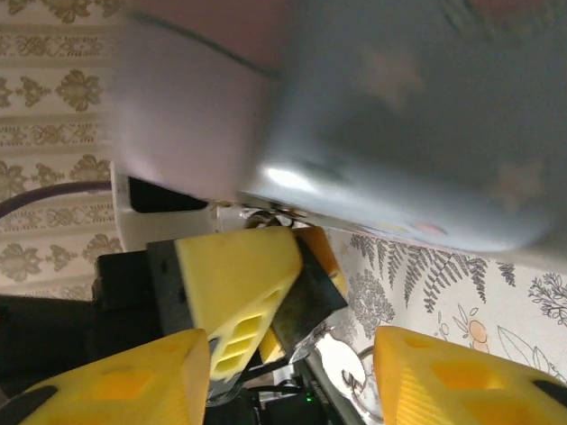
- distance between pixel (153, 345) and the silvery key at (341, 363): 0.302 metres
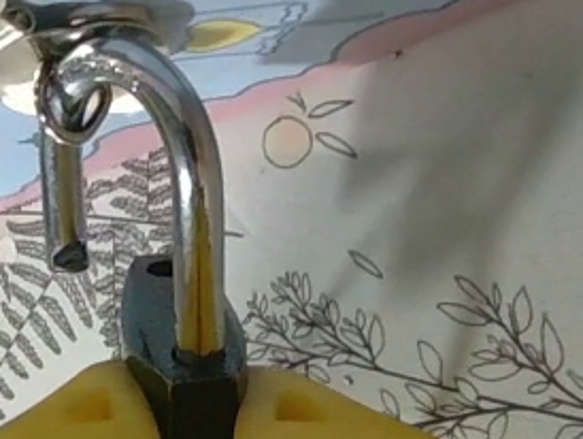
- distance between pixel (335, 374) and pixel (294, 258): 0.017 metres
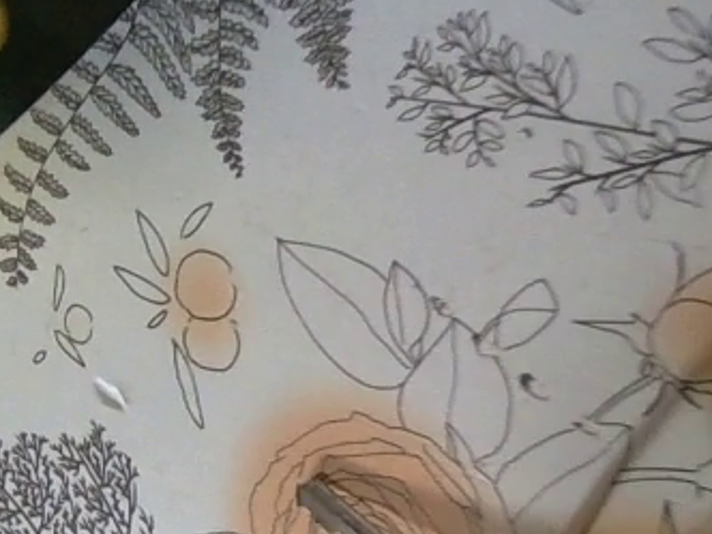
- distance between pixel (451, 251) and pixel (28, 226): 0.071 metres
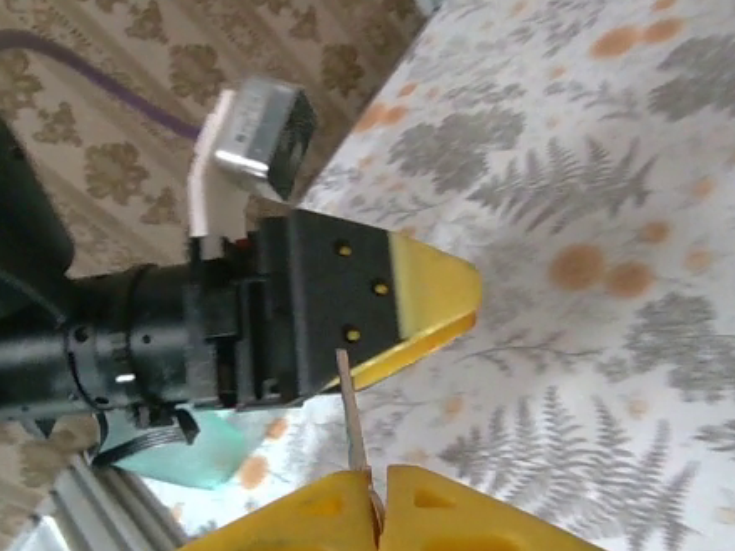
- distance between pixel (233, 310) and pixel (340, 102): 0.664 metres
